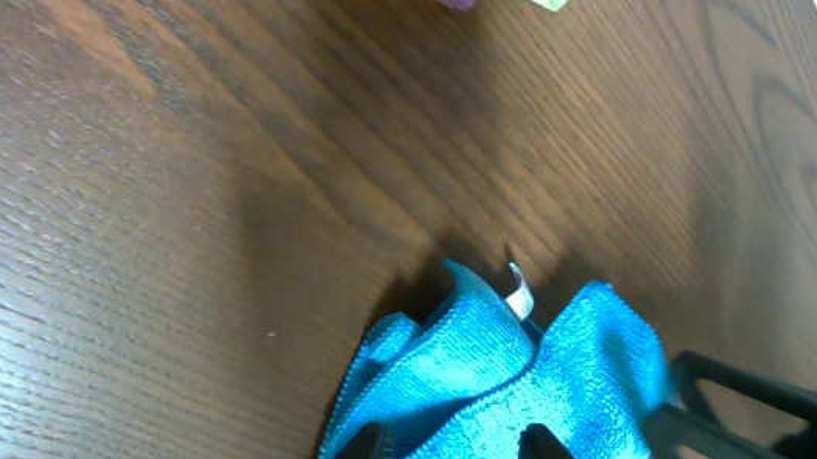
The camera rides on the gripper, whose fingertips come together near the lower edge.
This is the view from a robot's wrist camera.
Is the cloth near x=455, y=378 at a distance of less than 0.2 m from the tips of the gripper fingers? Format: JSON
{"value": true}
